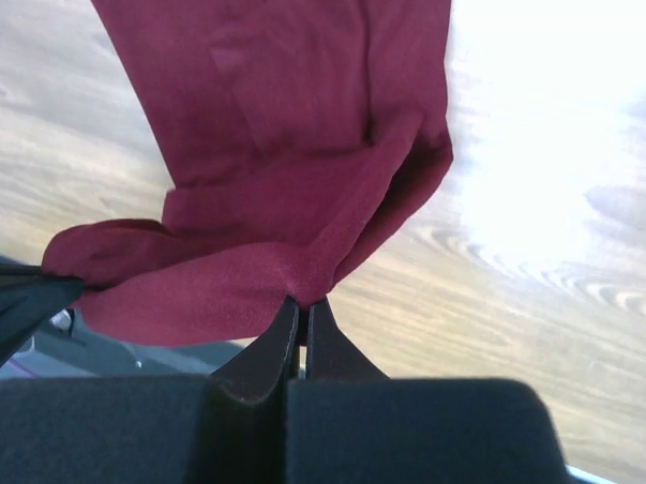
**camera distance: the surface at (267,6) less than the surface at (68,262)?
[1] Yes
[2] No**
2

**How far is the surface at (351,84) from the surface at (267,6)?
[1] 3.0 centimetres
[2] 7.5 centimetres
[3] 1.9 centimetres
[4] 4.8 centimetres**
2

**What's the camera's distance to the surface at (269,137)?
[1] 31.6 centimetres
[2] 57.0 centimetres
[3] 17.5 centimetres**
1

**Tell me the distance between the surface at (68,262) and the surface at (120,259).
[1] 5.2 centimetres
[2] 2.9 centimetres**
2

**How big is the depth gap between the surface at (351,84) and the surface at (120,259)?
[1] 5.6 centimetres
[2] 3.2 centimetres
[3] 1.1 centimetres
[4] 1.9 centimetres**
1

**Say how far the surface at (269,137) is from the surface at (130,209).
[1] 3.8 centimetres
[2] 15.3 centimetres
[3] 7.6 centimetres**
2

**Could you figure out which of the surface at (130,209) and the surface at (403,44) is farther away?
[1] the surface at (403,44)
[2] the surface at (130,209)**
2

